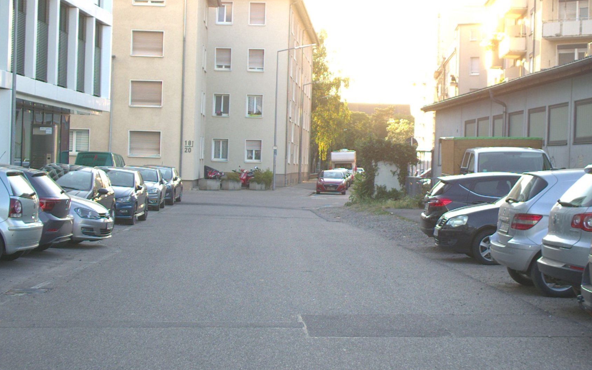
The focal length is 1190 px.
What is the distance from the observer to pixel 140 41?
65.6 metres

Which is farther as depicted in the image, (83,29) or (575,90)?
(83,29)

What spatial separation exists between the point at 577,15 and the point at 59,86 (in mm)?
40730

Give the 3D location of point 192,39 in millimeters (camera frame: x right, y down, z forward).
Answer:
(-5676, -7965, 65658)

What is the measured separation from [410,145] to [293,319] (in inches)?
1434

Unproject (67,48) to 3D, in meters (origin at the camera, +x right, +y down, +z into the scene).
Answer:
(-7.57, -4.51, 39.52)

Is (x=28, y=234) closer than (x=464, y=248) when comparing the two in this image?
Yes

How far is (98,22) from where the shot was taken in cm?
4477

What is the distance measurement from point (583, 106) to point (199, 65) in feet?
129

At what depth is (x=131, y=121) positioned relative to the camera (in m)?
65.7

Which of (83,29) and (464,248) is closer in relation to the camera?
(464,248)

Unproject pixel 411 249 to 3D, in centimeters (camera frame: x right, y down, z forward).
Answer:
(215, 119, 2225)

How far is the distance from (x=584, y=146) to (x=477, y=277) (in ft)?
41.5

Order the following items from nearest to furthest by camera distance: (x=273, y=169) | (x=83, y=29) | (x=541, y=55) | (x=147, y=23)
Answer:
(x=83, y=29)
(x=147, y=23)
(x=273, y=169)
(x=541, y=55)

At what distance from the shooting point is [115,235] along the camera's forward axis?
72.8 feet

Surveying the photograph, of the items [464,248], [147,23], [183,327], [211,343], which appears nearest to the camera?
[211,343]

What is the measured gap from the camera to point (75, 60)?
4185 cm

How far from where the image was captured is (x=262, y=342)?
33.9 feet

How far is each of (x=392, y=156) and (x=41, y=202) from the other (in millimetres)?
31378

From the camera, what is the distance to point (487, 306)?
13.1 meters

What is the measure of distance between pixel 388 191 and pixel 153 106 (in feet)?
71.0

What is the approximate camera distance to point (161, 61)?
65.6 m

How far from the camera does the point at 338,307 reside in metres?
12.9
